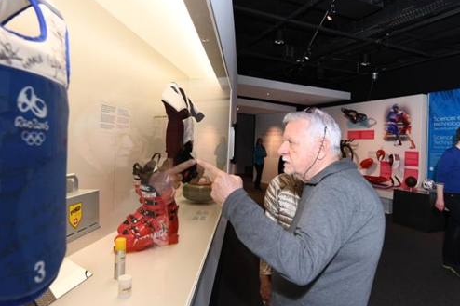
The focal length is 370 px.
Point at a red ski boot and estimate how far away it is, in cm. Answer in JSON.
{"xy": [149, 221], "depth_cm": 226.1}
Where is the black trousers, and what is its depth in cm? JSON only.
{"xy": [457, 227], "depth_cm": 409.5}
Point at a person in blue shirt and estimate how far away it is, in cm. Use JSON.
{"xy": [458, 198], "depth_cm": 396.1}
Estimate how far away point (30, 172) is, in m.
1.140
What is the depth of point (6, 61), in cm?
110.6
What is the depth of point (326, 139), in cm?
184.7
